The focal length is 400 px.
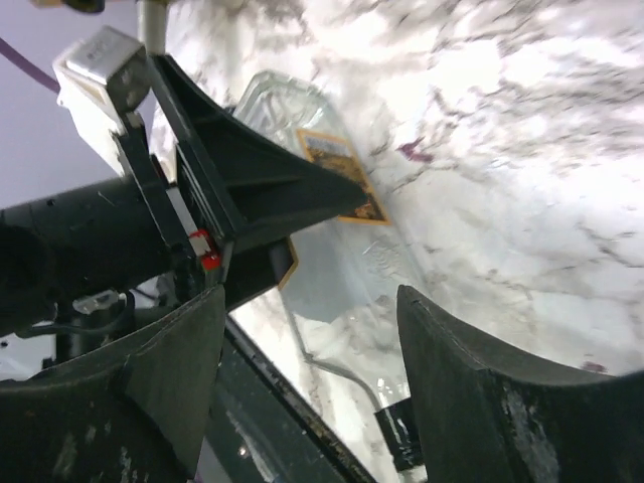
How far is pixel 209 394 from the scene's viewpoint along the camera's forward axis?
5.07 inches

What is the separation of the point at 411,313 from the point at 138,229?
0.14 m

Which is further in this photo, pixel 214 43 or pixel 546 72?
pixel 214 43

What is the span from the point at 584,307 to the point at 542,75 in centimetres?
11.1

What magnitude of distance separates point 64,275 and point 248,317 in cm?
22.6

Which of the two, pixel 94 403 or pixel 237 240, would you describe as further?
pixel 237 240

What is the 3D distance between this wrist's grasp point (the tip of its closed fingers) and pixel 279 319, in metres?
0.21

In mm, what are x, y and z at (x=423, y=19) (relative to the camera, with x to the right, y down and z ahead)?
(60, -138, 241)

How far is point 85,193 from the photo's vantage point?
0.611ft

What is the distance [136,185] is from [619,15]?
0.23m

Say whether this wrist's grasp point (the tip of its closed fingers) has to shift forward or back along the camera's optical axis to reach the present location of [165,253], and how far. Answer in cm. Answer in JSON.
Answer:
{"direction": "forward", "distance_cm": 4.5}

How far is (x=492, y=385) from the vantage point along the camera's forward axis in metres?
0.06

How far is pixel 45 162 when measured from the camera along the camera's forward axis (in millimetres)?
589

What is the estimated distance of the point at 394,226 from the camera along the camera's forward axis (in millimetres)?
254

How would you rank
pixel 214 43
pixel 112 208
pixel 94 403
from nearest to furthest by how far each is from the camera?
pixel 94 403, pixel 112 208, pixel 214 43

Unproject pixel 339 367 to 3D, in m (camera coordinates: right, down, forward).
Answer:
(0.011, 0.090, 0.289)

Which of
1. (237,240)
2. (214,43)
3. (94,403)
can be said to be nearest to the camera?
(94,403)

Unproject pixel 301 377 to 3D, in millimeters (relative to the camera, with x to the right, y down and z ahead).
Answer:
(-19, 110, 323)

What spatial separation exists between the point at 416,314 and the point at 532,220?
0.11 m

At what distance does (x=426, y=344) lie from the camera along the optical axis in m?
0.10

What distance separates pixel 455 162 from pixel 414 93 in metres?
0.06

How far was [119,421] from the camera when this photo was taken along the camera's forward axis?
0.244 ft

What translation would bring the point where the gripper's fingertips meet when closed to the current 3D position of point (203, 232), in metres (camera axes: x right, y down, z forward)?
(-0.049, -0.025, 0.028)

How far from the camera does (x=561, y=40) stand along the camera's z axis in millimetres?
182

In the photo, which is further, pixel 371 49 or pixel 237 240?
pixel 371 49

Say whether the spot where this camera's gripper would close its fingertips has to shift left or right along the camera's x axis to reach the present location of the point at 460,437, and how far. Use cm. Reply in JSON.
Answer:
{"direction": "right", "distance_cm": 3.3}

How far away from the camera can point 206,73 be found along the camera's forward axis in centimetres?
47.8
